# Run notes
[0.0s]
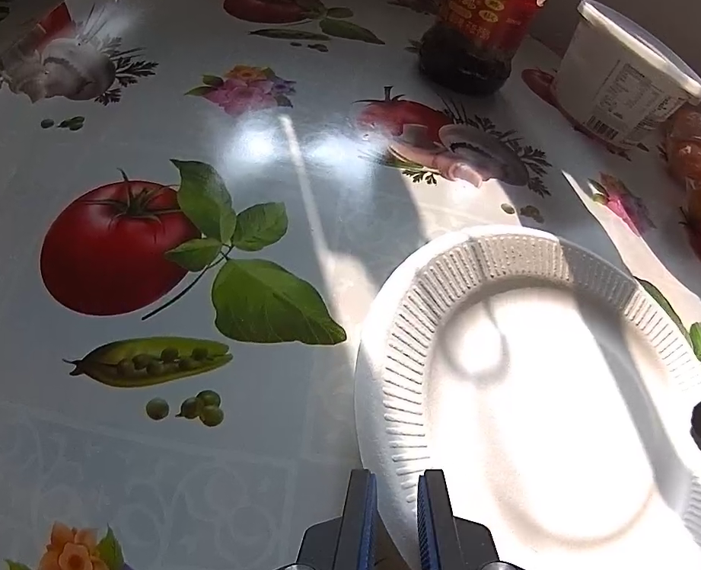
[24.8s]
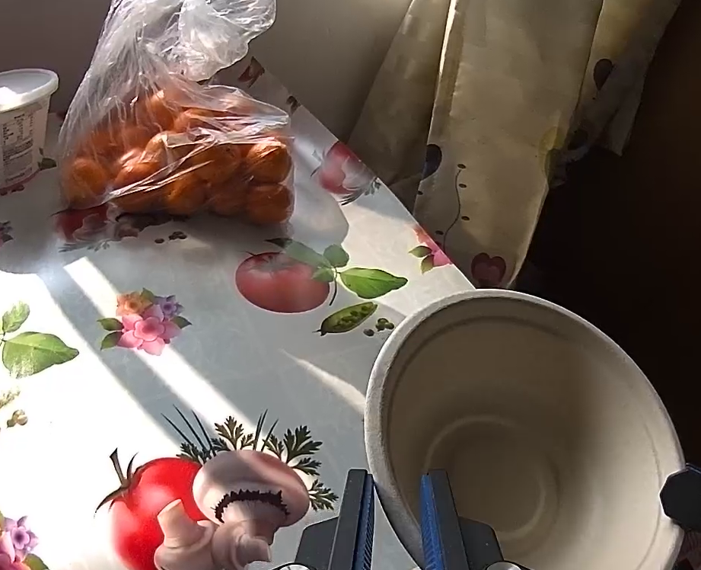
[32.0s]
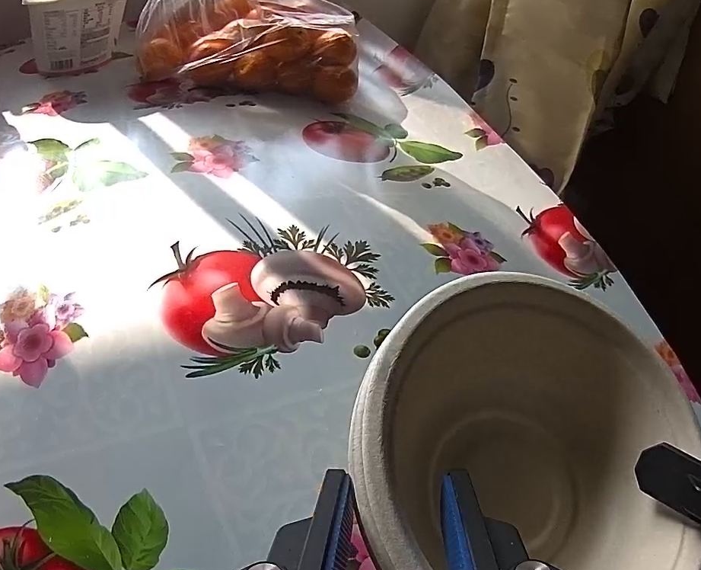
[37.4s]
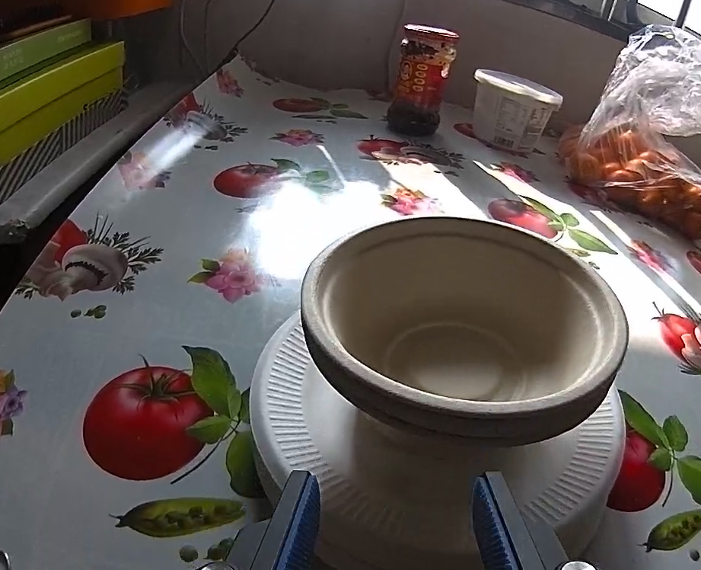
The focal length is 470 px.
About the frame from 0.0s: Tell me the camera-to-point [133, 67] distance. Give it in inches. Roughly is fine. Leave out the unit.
9
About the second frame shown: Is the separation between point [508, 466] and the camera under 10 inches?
yes
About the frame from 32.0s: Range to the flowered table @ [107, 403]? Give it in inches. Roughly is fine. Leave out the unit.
6
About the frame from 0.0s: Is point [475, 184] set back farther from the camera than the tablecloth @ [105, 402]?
yes
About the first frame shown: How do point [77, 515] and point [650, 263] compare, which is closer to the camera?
point [77, 515]
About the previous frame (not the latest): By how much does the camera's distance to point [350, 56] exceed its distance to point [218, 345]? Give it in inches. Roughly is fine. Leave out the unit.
7
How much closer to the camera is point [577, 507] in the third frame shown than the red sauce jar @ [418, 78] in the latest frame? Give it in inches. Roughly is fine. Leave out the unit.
14
